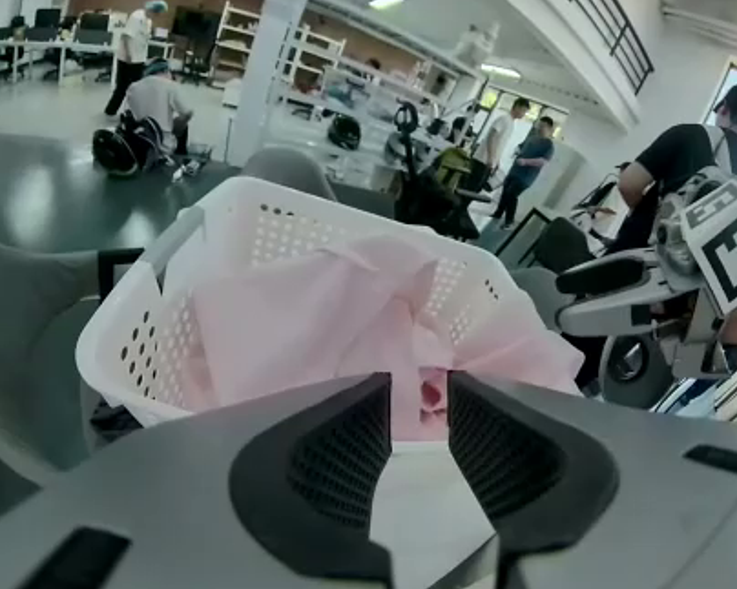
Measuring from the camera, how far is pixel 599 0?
1.457m

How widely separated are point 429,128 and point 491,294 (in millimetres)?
3285

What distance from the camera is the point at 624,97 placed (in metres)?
2.368

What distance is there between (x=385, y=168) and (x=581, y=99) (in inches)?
166.41

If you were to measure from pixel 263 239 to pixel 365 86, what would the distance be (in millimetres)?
2465

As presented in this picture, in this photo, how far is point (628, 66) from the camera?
218.6 centimetres

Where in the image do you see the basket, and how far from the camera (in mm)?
(177,321), 227 mm

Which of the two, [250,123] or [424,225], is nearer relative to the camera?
[424,225]

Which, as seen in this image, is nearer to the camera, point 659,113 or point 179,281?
point 179,281

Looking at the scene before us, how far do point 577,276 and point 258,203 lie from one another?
358mm

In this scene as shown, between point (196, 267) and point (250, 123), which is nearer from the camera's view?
point (196, 267)

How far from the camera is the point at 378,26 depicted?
5.908ft

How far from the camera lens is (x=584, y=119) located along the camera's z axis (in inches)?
136.31

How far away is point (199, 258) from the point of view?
0.245 metres

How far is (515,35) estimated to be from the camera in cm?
239.7

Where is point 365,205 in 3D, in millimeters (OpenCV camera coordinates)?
(-42, -852, 2568)

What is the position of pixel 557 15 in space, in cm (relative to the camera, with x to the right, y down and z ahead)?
(192.9, -291.6, 153.2)

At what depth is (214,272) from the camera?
289 millimetres
